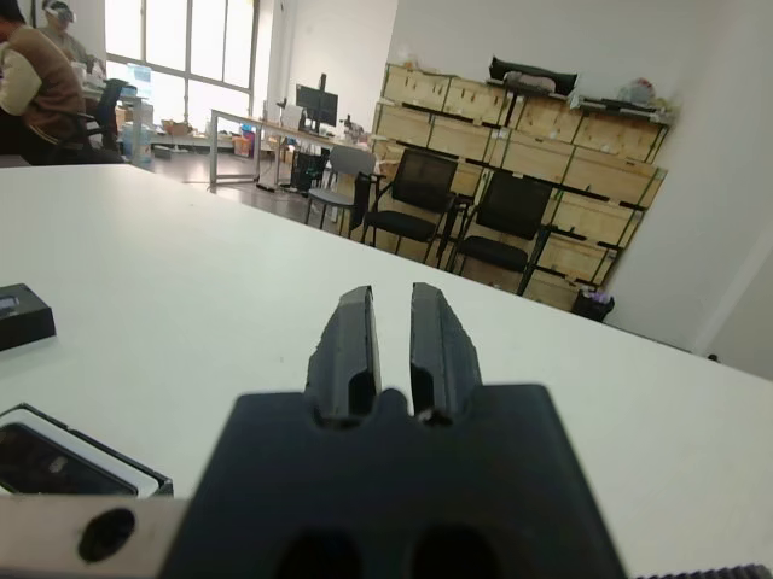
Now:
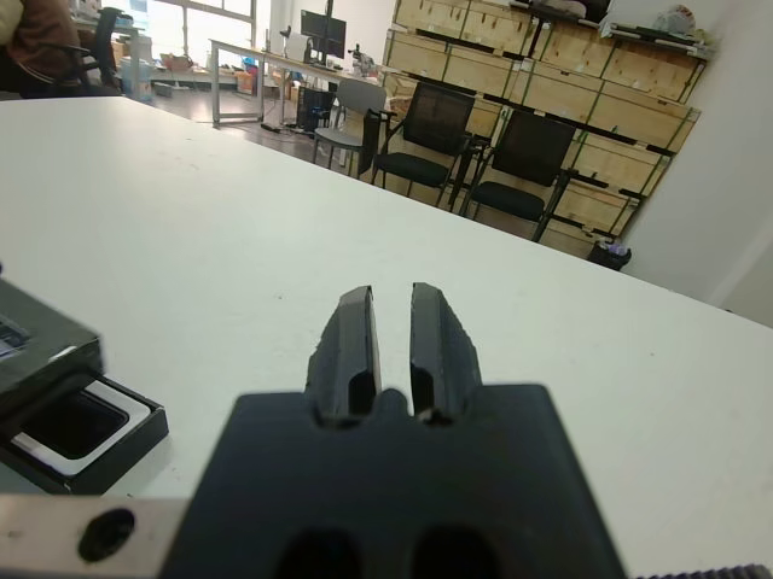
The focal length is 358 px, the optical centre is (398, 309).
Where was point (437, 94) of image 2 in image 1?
[423, 158]
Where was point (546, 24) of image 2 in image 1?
[520, 98]
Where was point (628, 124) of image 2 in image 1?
[600, 183]
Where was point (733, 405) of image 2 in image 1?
[726, 457]
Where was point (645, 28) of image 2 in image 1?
[610, 99]
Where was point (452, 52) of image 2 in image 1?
[435, 122]
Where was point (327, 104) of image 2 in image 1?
[320, 166]
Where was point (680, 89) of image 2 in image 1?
[646, 152]
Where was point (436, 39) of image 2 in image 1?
[421, 111]
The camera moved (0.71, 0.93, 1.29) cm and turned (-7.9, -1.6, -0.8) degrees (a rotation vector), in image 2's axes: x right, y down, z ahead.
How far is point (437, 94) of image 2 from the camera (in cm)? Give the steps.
Same point in image 1: (423, 158)
Lens distortion: small
Corrected for the turn = (423, 158) rotated by (7.9, 1.6, 0.8) degrees = (438, 96)
Shift in y = 96 − 94 = 2 px, too small to triangulate
Depth by eye ≈ 257.5 cm
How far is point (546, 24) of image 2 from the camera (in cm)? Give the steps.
Same point in image 1: (520, 98)
Lens distortion: small
Corrected for the turn = (520, 98) rotated by (7.9, 1.6, 0.8) degrees = (548, 24)
Shift in x = 548 − 546 = 2 px, too small to triangulate
Depth by eye ≈ 253.4 cm
